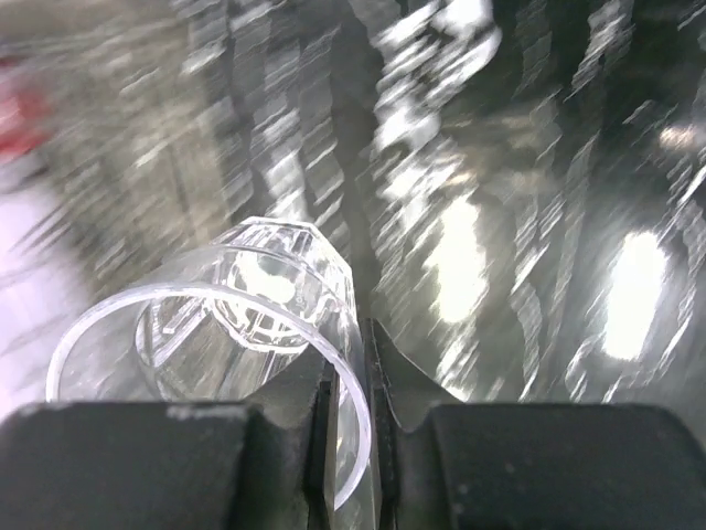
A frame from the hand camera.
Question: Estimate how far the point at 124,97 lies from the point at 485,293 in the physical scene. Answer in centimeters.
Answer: Estimated: 33.4 cm.

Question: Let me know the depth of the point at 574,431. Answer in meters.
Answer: About 0.033 m from the camera.

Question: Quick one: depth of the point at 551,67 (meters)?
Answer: 0.199 m, roughly.

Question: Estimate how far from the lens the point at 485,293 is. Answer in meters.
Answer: 0.265 m, roughly.

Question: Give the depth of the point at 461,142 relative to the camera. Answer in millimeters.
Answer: That's 235 mm.

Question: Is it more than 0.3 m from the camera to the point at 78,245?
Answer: Yes

